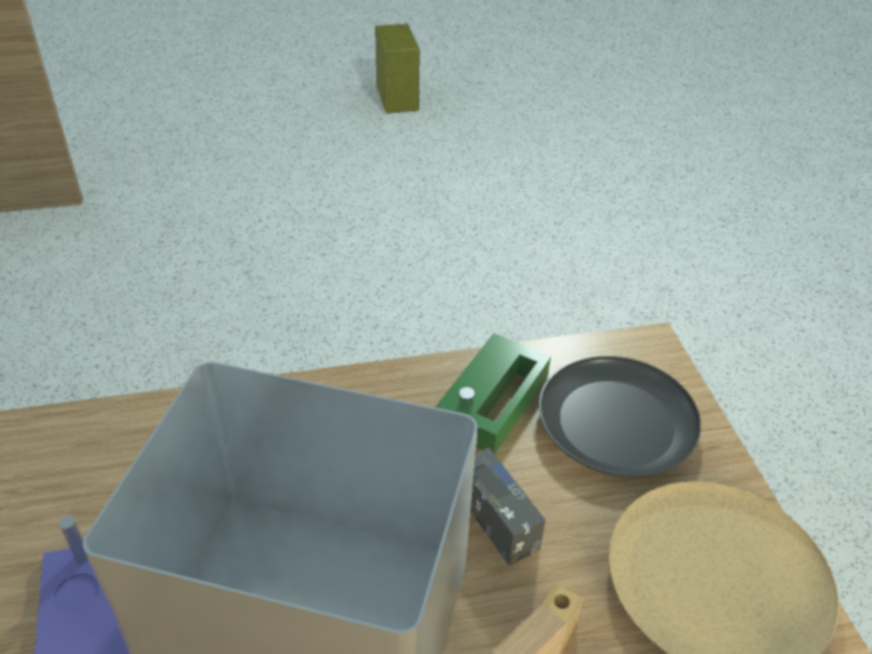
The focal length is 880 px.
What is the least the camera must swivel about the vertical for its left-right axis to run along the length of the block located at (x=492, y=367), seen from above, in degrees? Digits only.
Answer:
60
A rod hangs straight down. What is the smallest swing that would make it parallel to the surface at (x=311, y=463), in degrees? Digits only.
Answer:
0
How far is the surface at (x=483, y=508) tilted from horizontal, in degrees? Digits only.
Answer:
89
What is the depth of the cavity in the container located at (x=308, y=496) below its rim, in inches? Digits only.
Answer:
9.6
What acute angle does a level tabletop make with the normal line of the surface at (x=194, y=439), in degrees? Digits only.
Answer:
0
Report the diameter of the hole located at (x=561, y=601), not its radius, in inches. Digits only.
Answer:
0.7
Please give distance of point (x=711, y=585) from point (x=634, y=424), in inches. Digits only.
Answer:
10.0
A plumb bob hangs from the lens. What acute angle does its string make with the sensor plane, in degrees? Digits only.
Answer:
42
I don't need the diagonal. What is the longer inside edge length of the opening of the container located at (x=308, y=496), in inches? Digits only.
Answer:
11.9
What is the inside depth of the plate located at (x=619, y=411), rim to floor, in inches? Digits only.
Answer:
0.9
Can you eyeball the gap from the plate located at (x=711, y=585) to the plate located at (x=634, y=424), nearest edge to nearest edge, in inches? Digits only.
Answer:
0.8
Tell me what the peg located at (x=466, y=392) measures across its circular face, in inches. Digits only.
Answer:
0.8
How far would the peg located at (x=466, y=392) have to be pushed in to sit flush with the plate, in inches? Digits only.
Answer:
0.8
